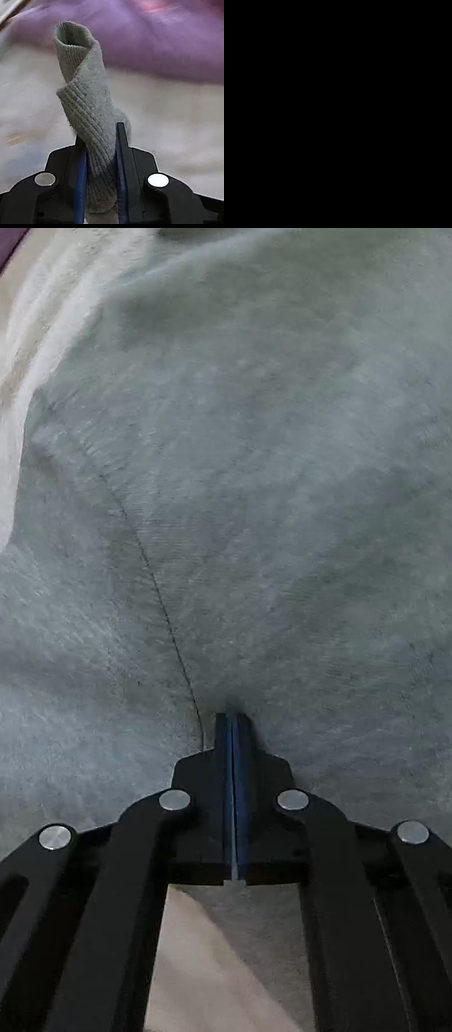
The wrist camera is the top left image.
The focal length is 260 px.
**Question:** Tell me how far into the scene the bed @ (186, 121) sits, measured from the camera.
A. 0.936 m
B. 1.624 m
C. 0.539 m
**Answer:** C. 0.539 m

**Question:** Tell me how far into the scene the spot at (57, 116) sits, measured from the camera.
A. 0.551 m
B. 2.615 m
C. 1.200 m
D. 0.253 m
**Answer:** A. 0.551 m

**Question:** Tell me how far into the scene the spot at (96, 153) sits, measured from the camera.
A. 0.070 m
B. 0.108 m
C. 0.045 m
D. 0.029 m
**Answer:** B. 0.108 m

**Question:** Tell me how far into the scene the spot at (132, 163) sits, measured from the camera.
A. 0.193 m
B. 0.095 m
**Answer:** B. 0.095 m

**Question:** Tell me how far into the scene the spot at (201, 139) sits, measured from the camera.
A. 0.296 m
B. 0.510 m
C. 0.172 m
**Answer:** B. 0.510 m

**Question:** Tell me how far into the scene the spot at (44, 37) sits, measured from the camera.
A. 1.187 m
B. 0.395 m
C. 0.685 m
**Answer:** C. 0.685 m

